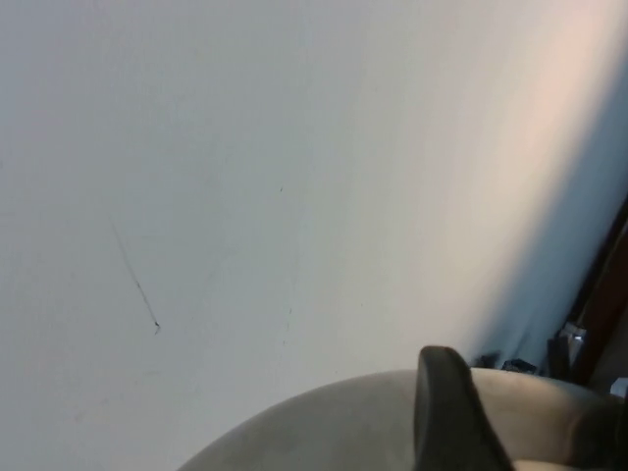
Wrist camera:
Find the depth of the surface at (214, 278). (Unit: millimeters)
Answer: 479mm from the camera.
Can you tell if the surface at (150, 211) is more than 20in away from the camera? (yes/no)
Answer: no
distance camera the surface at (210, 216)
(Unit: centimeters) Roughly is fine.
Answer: That's 45cm.
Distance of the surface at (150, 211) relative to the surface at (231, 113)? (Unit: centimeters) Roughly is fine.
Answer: Around 9cm.
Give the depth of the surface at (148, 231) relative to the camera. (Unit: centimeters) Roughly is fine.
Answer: Its depth is about 41cm.
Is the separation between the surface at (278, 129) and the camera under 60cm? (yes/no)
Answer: yes
